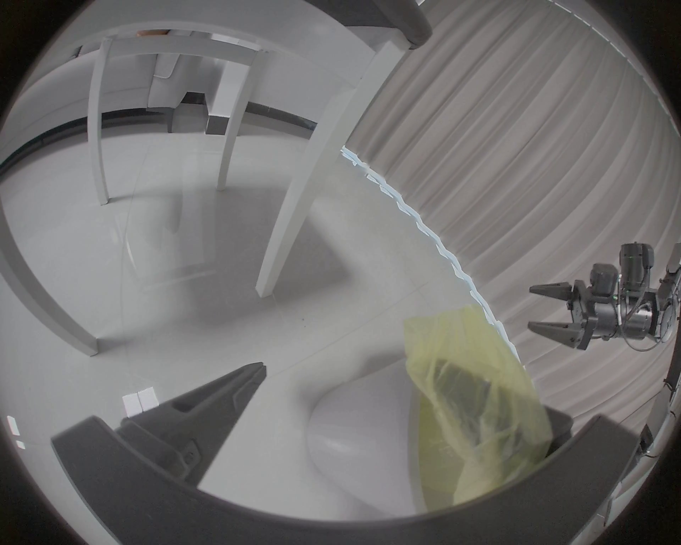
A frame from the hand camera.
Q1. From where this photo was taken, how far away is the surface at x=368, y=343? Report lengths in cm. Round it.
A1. 41 cm

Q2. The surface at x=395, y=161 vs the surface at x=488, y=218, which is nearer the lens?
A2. The surface at x=488, y=218

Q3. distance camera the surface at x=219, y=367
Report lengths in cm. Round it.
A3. 23 cm

